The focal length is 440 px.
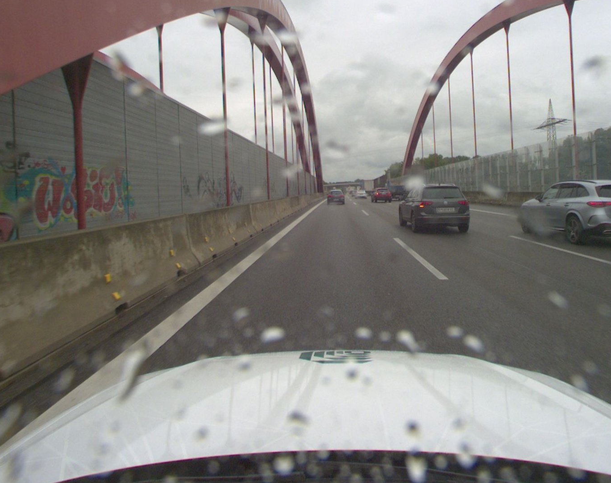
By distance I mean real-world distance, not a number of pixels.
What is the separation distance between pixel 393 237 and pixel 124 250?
8.78 metres

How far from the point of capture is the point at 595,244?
9941mm

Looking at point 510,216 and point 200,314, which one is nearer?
point 200,314

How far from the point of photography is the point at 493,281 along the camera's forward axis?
6932 millimetres

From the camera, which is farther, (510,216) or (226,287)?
(510,216)

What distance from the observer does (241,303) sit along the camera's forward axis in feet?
19.6

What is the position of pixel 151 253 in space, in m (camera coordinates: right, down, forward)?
(-2.29, 0.15, 6.74)

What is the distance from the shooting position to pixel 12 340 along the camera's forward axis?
389 cm

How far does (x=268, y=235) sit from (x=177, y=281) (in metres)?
7.17

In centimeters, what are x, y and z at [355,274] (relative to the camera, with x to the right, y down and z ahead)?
(90, 54, 781)

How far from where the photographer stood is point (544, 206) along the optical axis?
1232 cm

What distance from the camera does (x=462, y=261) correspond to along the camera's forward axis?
28.3ft

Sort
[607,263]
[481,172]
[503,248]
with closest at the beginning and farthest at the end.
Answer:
[607,263] → [503,248] → [481,172]

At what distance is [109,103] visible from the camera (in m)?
10.8

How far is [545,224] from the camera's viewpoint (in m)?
12.4

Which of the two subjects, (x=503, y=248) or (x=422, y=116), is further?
(x=422, y=116)

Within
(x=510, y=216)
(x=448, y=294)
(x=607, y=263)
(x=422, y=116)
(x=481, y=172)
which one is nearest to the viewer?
(x=448, y=294)

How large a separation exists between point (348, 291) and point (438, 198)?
723 cm

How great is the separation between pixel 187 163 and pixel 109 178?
18.4ft

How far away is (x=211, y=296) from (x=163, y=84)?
13513 mm

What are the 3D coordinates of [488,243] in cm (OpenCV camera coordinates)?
(480, 2, 1126)

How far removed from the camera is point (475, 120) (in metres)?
44.4

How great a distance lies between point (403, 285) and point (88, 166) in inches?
297
